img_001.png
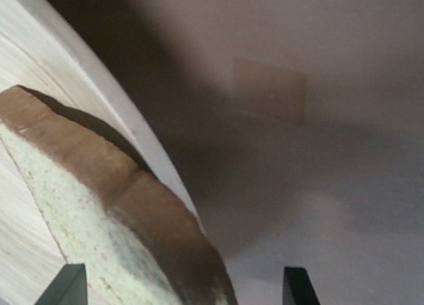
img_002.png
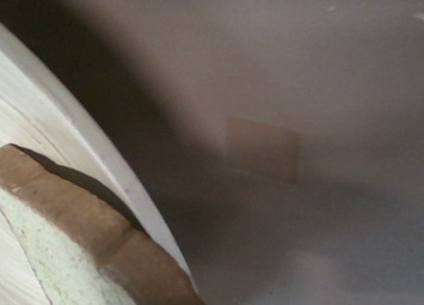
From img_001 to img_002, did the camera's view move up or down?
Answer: up
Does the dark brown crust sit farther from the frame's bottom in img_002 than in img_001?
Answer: no
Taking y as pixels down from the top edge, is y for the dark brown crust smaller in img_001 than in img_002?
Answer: yes
